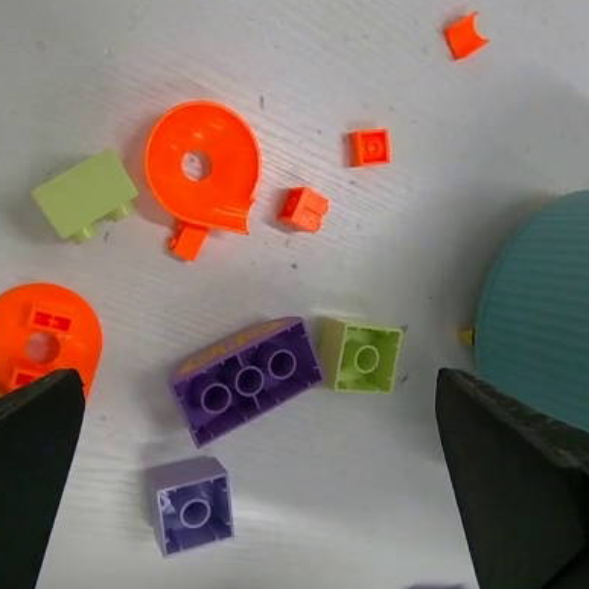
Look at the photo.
real length of the small purple brick at pixel x=262, y=366?
A: 36 mm B: 62 mm C: 20 mm D: 12 mm

B: 62 mm

If you measured the lime square brick at pixel x=93, y=194 with a tape, what would you get along its longest side?
A: 31 mm B: 60 mm

A: 31 mm

In this image, is the small purple brick at pixel x=262, y=366 narrower than 16 mm?
A: No B: Yes

A: No

What's the lime square brick at pixel x=93, y=194's width?

19 mm

Looking at this photo, is the lime square brick at pixel x=93, y=194 or the small purple brick at pixel x=262, y=366 farther from where the picture was taken?
A: the small purple brick B: the lime square brick

A: the small purple brick

Find the real distance, not the image one, between the small purple brick at pixel x=262, y=366 and the lime square brick at pixel x=93, y=194.
A: 99 mm B: 65 mm C: 149 mm D: 43 mm

A: 99 mm

What depth would a depth sensor at the camera report for the orange disc at pixel x=38, y=331?
A: 224 mm B: 115 mm C: 433 mm

A: 224 mm

